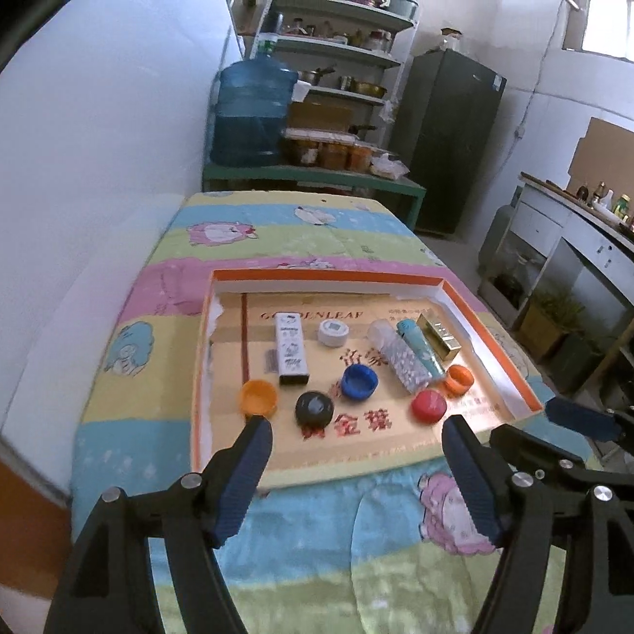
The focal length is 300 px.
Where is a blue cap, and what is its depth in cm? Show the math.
Position in the image: (358, 382)
Edge pixels: (342, 374), (374, 390)
Apparent size = sqrt((374 - 342)**2 + (390 - 374)**2) = 36 px
Actual size ~ 3.0 cm
Depth = focal length * actual size / apparent size = 300 * 3.0 / 36 = 25.0 cm
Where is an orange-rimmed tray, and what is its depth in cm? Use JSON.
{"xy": [374, 434], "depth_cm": 22.8}
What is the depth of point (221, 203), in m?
0.543
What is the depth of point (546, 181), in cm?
105.4
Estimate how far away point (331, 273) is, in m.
0.340
